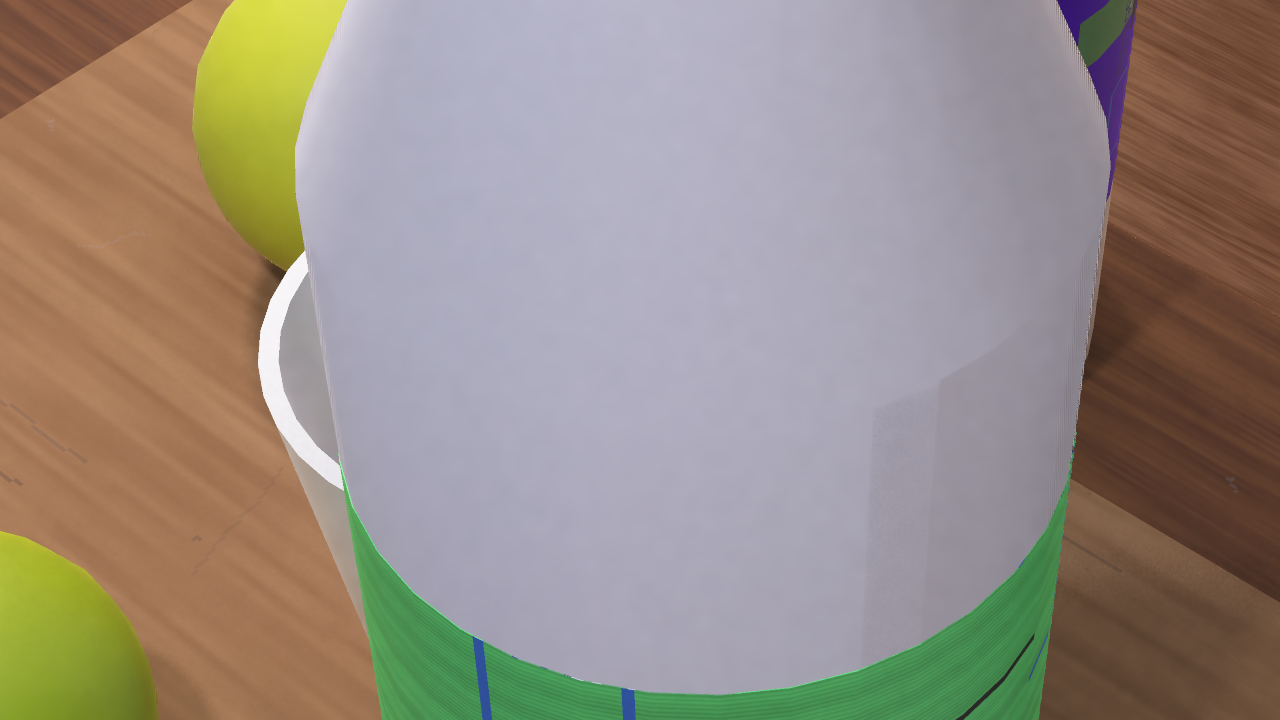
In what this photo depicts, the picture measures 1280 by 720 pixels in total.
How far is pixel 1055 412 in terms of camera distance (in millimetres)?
240

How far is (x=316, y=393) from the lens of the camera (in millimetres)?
396

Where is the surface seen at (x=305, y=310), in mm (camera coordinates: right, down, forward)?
(-51, -7, 391)

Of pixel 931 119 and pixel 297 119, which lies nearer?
pixel 931 119

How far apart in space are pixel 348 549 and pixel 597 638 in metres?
0.14

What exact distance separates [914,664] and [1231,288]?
66.9 centimetres

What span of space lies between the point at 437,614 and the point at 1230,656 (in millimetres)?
217

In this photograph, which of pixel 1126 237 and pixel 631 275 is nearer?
pixel 631 275

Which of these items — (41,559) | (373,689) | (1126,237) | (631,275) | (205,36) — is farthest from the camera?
(205,36)

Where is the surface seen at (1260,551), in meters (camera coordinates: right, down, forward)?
(0.107, 0.033, 0.446)

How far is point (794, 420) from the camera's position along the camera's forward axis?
21.5cm

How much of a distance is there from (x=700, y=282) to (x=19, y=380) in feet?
0.98

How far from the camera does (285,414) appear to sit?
37.0cm

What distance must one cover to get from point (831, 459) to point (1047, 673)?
219 millimetres

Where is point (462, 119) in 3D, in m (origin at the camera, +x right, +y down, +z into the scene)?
(-0.015, -0.020, 0.213)

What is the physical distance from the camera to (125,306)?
1.630ft

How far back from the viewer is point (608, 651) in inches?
9.38

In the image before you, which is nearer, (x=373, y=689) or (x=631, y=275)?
(x=631, y=275)

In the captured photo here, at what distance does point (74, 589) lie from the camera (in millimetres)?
384

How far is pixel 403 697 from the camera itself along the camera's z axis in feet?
0.89

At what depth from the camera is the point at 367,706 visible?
42.8 centimetres

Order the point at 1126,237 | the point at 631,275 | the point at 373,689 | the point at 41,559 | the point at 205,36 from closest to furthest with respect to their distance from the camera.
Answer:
the point at 631,275 → the point at 41,559 → the point at 373,689 → the point at 1126,237 → the point at 205,36
